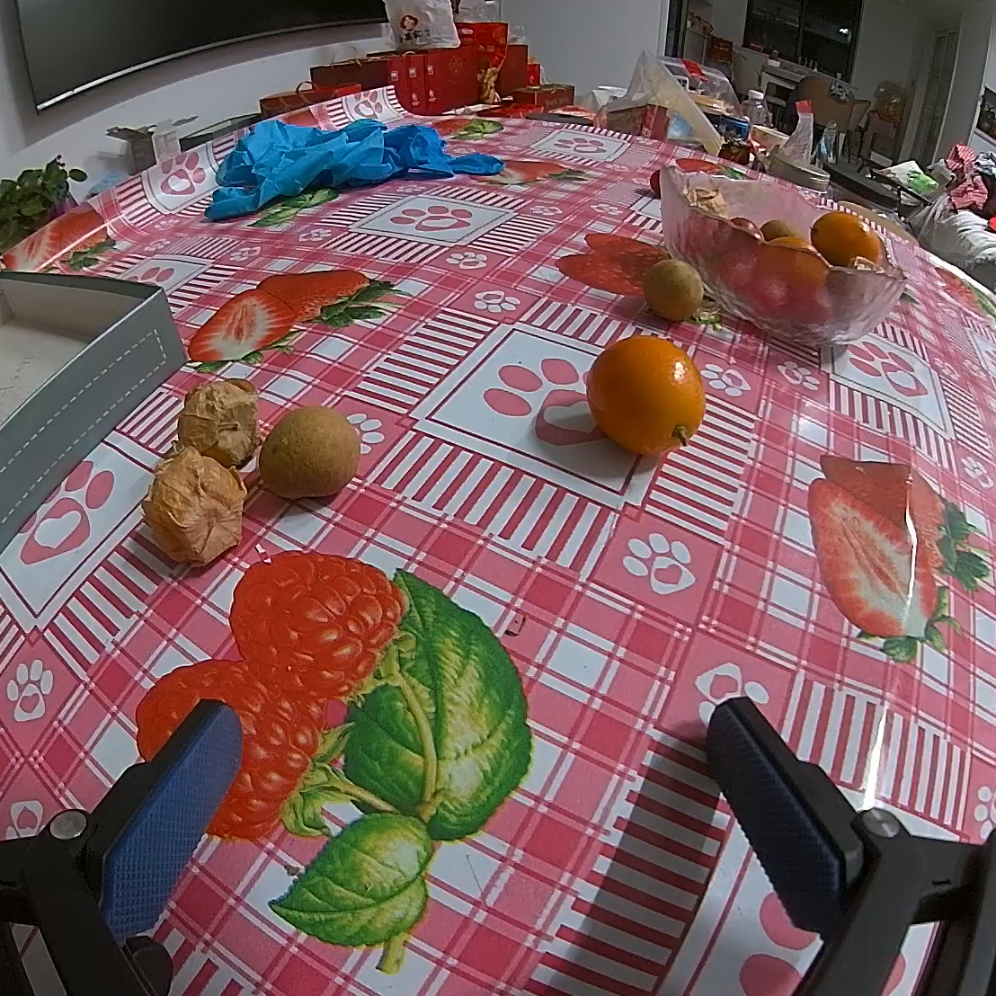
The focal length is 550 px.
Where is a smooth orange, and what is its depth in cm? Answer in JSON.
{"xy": [843, 237], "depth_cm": 18.7}
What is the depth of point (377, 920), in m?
0.088
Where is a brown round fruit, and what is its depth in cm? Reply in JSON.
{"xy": [673, 289], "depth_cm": 19.3}
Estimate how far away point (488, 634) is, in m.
0.126
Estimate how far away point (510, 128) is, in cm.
42.1
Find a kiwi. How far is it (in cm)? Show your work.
Position in the image: (308, 457)
Edges: (306, 406), (311, 497)
Apparent span = √((311 - 306)² + (497 - 406)²) = 91 px
Real span ≈ 2.4 cm
Distance from the camera = focal length · real span / apparent span = 550 · 2.4 / 91 = 14.5 cm
